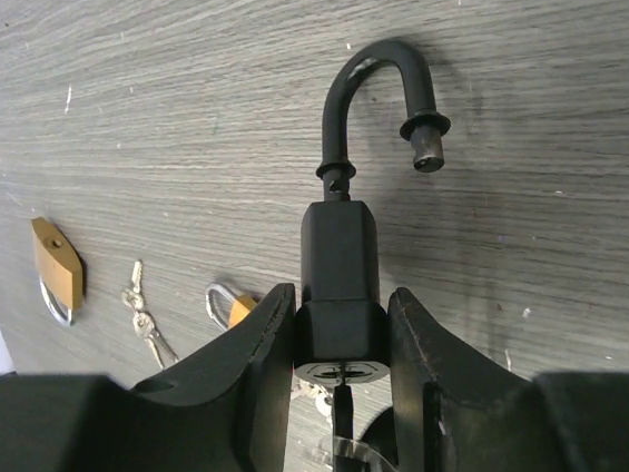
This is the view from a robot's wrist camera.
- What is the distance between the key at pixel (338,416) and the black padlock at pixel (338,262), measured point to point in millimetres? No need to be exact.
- 42 mm
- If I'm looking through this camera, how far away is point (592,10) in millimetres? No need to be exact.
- 114 mm
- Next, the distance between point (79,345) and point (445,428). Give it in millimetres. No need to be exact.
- 484 mm
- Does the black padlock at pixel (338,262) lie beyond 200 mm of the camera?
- No
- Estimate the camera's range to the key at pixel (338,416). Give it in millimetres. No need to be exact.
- 128 mm
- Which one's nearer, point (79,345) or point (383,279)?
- Point (383,279)
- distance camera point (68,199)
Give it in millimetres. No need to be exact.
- 378 mm
